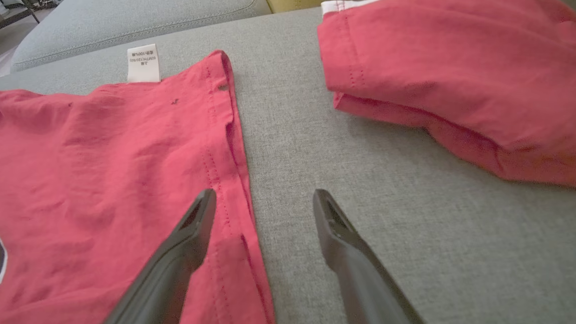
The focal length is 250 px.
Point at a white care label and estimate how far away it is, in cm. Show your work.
Pixel: (143, 63)
Opposite edges: (143, 46), (144, 82)
Apparent size = √((144 - 143)² + (82 - 46)²) = 36 px
True size ≈ 3.0 cm
Depth = focal length · true size / apparent size = 250 · 3.0 / 36 = 20.8 cm
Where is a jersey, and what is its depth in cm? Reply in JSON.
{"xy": [90, 166], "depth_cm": 14.9}
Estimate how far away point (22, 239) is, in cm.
13.4
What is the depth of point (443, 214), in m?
0.119
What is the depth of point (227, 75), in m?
0.192
